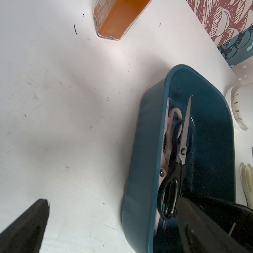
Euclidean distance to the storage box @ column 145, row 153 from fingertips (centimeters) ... 8
